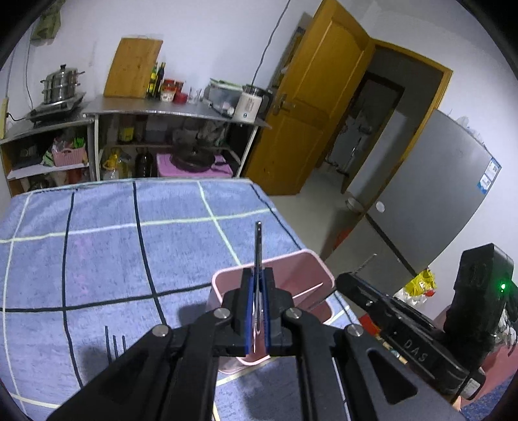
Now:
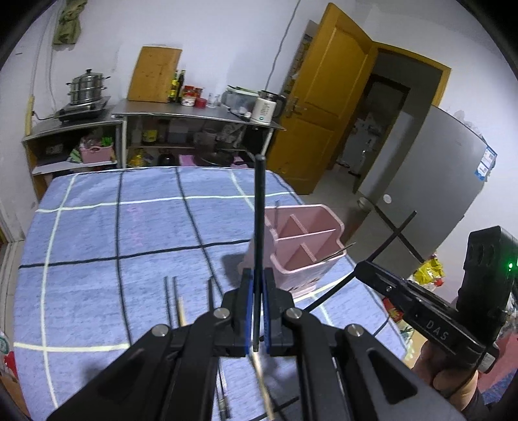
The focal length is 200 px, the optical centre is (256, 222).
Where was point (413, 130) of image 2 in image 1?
[407, 130]
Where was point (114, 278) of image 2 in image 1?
[63, 334]
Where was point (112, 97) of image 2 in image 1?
[87, 93]
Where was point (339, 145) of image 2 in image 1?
[328, 143]
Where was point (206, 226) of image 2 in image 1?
[161, 266]
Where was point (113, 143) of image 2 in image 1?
[85, 145]
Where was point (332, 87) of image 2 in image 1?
[324, 84]
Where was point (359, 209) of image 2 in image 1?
[347, 209]
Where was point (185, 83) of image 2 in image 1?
[165, 77]
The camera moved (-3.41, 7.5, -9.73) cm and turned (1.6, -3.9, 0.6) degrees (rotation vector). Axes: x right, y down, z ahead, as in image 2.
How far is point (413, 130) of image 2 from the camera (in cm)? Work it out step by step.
Same point in image 1: (407, 130)
Lens distortion: too large to triangulate
Depth ≈ 186.2 cm
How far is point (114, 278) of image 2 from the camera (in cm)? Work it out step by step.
Same point in image 1: (63, 334)
Lens distortion: too large to triangulate
Depth ≈ 25.3 cm
